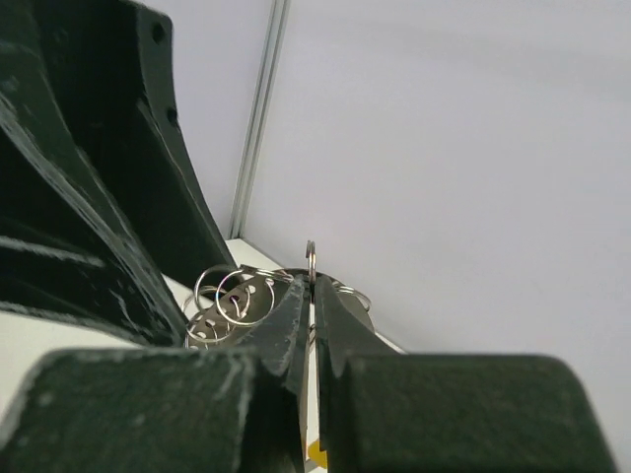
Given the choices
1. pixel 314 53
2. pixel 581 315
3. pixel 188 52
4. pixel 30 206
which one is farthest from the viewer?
pixel 314 53

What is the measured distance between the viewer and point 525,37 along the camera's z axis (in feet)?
1.901

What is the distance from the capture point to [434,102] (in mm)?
678

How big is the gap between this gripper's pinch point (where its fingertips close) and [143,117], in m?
0.094

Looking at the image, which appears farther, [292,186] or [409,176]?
[292,186]

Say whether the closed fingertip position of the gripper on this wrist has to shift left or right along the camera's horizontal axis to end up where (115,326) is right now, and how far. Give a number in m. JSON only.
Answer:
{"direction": "left", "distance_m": 0.064}

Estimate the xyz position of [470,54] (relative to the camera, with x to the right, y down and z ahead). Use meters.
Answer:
(0.255, -0.306, 0.631)

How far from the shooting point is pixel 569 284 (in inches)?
22.83

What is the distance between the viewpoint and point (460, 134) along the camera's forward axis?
656mm

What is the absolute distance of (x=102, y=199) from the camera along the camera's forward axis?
0.377 ft

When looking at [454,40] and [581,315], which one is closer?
[581,315]

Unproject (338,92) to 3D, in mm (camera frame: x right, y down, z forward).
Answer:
(45, -308, 800)

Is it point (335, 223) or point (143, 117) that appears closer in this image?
point (143, 117)

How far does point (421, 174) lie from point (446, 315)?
0.871ft

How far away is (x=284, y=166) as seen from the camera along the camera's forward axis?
92.5cm

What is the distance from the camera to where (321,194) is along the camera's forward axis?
863 mm

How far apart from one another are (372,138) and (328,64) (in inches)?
7.64

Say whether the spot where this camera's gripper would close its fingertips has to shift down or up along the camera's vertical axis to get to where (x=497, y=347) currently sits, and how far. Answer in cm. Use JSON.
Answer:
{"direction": "down", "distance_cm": 16.9}

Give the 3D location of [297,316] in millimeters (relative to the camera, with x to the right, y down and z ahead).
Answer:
(-5, 20, 101)

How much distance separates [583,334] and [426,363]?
2.244ft

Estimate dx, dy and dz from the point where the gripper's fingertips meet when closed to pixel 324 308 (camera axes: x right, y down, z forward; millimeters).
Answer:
(4, 2, -42)

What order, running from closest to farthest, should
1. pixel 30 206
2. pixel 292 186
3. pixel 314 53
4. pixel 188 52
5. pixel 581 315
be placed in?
pixel 30 206 < pixel 581 315 < pixel 188 52 < pixel 314 53 < pixel 292 186

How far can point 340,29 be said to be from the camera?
0.781 metres

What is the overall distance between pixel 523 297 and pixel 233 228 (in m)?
0.720

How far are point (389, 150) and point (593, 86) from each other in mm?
327

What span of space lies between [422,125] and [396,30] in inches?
7.33

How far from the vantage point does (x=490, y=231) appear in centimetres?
64.4
